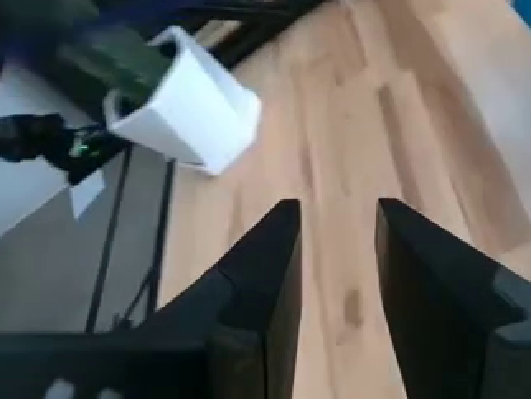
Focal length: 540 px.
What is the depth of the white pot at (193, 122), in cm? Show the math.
True size ~ 12.7 cm
Edges: (152, 147), (223, 68)
Size in pixels = sqrt((223 - 152)**2 + (147 - 68)**2) = 106 px
Depth = focal length * true size / size in pixels = 540 * 12.7 / 106 = 64.7 cm
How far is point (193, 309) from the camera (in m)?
0.063
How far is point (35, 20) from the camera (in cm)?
21.6
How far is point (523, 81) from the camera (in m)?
0.447
